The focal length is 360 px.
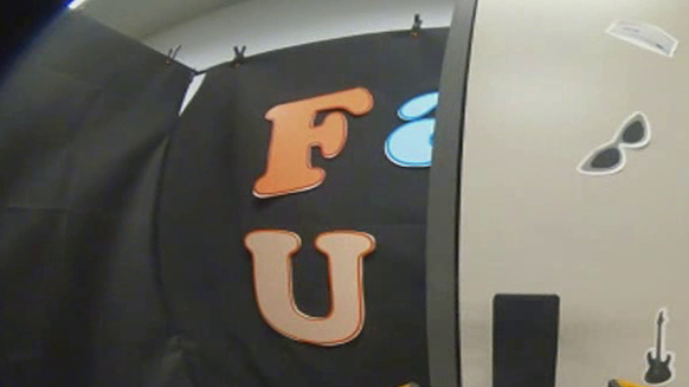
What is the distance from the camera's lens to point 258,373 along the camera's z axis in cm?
81.9

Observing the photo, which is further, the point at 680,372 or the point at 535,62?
the point at 535,62

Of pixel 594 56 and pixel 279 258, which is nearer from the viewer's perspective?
pixel 594 56

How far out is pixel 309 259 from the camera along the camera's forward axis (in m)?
0.802

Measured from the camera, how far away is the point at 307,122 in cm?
84.8

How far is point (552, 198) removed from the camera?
0.561 ft

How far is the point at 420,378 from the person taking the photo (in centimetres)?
69.7

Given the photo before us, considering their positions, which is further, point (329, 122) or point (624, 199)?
point (329, 122)

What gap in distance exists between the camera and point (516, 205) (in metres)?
0.179

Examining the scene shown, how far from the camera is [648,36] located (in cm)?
16.0

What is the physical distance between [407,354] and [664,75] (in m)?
0.761

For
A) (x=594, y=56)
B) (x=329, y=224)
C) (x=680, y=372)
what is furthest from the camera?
(x=329, y=224)

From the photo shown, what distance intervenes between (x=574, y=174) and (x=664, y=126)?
0.238ft

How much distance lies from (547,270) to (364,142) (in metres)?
0.684

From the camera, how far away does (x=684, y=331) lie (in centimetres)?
11.5

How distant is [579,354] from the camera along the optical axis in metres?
0.145

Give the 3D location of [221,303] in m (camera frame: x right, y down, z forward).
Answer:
(-0.341, 0.274, 0.824)

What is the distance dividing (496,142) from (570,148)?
0.140 ft

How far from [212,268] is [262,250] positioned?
0.507 ft

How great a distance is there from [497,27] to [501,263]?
0.184 metres

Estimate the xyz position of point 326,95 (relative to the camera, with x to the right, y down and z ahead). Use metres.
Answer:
(-0.069, -0.272, 0.851)

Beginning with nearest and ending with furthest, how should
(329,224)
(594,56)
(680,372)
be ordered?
1. (680,372)
2. (594,56)
3. (329,224)

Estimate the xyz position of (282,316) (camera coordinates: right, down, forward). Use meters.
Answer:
(-0.169, 0.309, 0.801)
